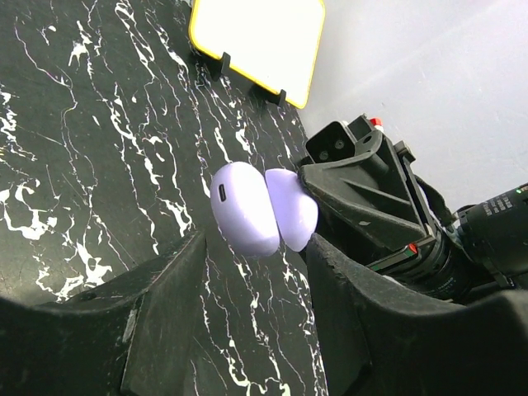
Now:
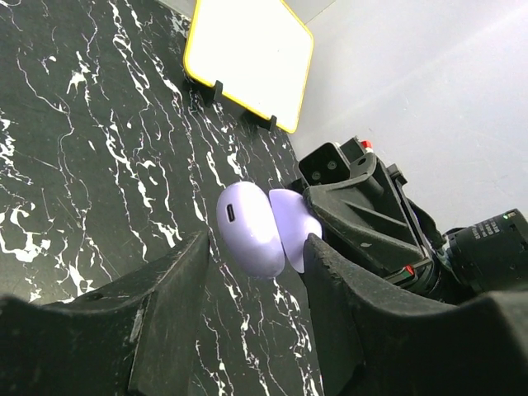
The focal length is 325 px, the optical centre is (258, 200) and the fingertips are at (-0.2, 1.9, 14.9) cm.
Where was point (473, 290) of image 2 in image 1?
[485, 268]
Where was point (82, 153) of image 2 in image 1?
[86, 128]
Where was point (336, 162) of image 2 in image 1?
[343, 142]
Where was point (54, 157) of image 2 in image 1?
[57, 132]
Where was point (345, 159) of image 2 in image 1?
[352, 138]
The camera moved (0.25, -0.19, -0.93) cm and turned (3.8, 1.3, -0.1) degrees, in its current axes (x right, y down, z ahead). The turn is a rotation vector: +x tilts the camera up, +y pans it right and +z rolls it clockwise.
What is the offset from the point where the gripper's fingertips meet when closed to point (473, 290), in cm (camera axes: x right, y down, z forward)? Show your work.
Match in image 1: (485, 268)
Lens distortion: small
With the camera's turn undone = (485, 268) rotated by (-3.8, -1.3, 0.1) degrees = (478, 290)
Parallax in x = 478 - 473 = 5 px, too small to triangulate
Depth by eye: about 23.7 cm
Right of the camera: about 16.0 cm
Down from the camera: about 6.7 cm
Offset = (right, down, depth) - fingertips = (16.0, 6.7, 23.7) - (-0.2, 1.9, 14.9) = (16.2, 4.8, 8.8) cm
Between the fingers? no
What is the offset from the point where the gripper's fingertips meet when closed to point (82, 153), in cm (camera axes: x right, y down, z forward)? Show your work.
Match in image 1: (86, 128)
Lens distortion: small
With the camera's turn undone = (86, 128) rotated by (-3.8, -1.3, 0.1) degrees = (79, 149)
Parallax in y = 149 - 153 = -4 px, too small to triangulate
Depth by eye: about 29.2 cm
Right of the camera: about -16.0 cm
Down from the camera: about -4.3 cm
Offset = (right, down, depth) - fingertips = (-16.0, -4.3, 29.2) - (-0.2, 1.9, 14.9) = (-15.8, -6.2, 14.3) cm
Between the fingers? no
